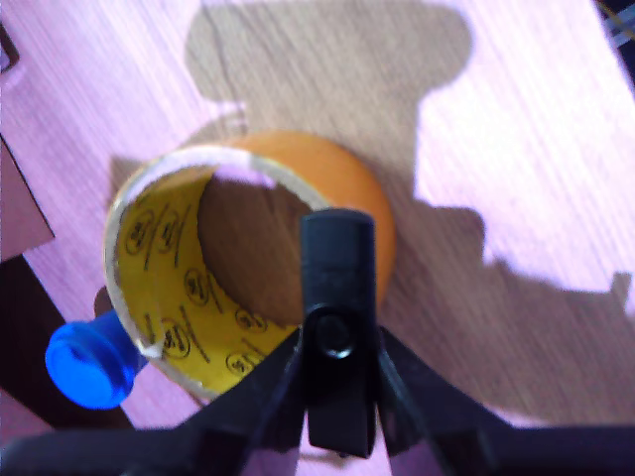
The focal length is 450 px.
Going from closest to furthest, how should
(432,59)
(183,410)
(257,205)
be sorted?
(432,59), (257,205), (183,410)

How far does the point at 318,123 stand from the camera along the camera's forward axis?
0.16 metres

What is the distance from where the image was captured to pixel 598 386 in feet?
0.53

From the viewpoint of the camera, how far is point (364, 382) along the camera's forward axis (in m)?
0.11

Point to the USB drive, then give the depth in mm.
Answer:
(337, 332), 111 mm

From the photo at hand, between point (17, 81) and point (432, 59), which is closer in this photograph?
point (432, 59)

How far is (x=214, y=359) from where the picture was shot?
0.16 m

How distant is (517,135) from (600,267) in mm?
52

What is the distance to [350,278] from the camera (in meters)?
0.11

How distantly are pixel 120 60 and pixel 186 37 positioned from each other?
0.03 meters

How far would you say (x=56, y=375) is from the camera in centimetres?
17.4

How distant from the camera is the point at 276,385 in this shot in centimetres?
9.6

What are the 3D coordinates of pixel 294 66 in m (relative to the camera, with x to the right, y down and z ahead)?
(-0.012, -0.061, 0.153)

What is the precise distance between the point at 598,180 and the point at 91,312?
22.0 cm

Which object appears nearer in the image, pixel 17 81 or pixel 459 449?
pixel 459 449

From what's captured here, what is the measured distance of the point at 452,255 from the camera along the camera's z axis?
16.0cm

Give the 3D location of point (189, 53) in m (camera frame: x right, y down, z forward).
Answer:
(-0.050, -0.070, 0.162)

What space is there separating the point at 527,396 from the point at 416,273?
0.208 feet
